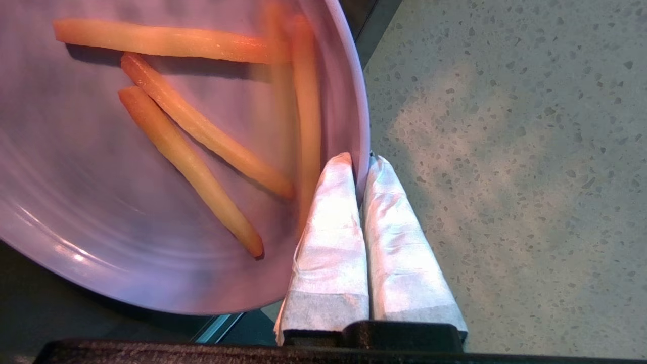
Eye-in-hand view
### Pick the farther one: the spot at [264, 174] or the spot at [177, 268].
The spot at [177, 268].

### Pick the farther one: the spot at [168, 272] or the spot at [291, 88].
The spot at [168, 272].

### Pick the farther one: the spot at [154, 261] or the spot at [238, 80].
The spot at [154, 261].

### Quick one: depth of the spot at [255, 52]?
Approximately 14.1cm.

